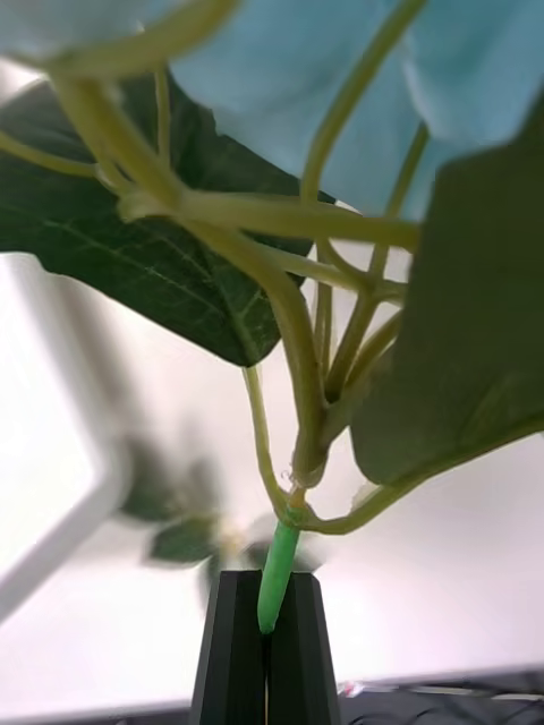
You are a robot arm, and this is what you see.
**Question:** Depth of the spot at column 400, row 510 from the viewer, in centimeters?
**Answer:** 26.8 centimeters

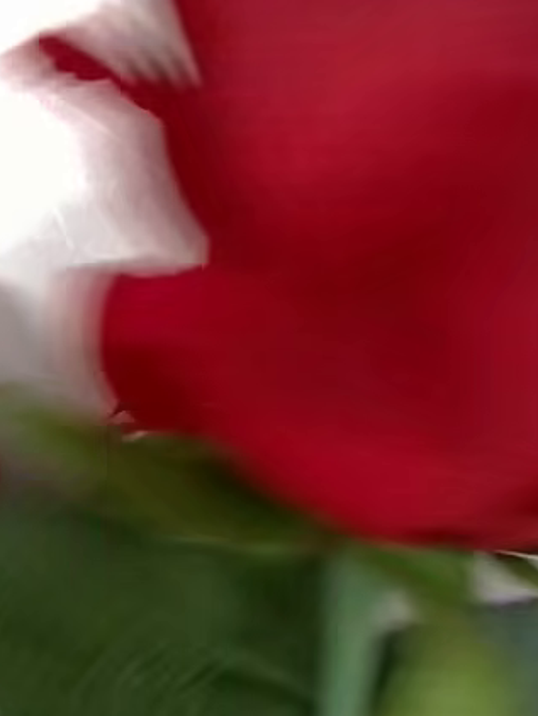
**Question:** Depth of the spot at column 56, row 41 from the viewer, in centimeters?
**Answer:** 11.1 centimeters

